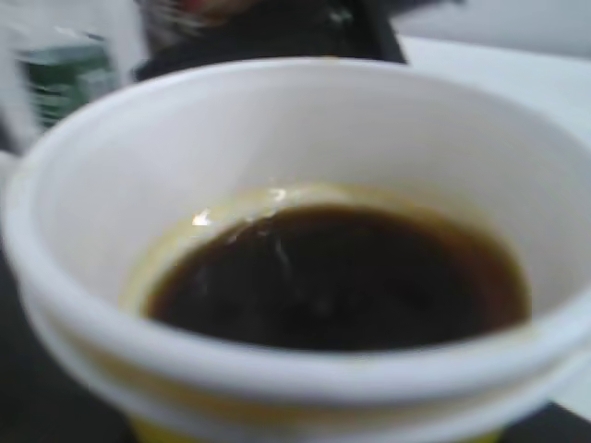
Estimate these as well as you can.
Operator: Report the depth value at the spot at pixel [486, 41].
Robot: 690 millimeters.
